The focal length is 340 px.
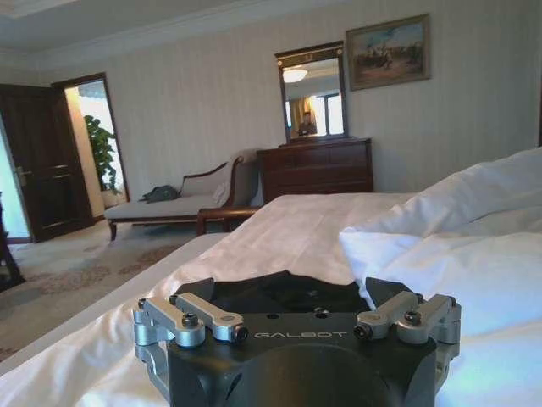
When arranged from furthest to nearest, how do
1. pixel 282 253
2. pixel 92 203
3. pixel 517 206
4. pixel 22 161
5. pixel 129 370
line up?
pixel 92 203
pixel 22 161
pixel 282 253
pixel 517 206
pixel 129 370

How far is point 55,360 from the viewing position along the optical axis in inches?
24.08

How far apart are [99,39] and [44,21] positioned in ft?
2.318

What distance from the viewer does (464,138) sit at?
10.472 ft

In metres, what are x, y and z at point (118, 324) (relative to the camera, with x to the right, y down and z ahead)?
(-0.335, 0.256, 0.725)

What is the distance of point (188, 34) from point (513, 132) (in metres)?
3.451

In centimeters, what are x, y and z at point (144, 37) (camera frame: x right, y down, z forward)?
(-147.1, -195.3, 384.0)

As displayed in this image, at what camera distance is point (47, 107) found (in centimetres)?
411.5

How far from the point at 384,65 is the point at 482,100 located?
959 mm

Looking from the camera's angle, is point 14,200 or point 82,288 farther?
point 14,200

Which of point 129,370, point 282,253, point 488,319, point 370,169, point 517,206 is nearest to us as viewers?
point 488,319

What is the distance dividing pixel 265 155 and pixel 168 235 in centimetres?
140.8

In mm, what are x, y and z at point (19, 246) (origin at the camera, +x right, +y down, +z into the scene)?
(-2956, 463, 3895)

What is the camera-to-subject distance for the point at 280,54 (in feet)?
11.163

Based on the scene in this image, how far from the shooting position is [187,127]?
12.921 ft

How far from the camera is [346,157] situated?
312.6 centimetres

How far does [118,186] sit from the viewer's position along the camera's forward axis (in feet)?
17.181

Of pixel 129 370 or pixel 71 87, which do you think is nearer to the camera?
pixel 129 370

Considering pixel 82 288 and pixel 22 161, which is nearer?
pixel 82 288

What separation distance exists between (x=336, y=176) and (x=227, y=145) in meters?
1.381

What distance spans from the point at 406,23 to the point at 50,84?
14.113ft

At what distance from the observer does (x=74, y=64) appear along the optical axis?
416.1 centimetres

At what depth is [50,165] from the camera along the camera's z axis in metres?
4.152
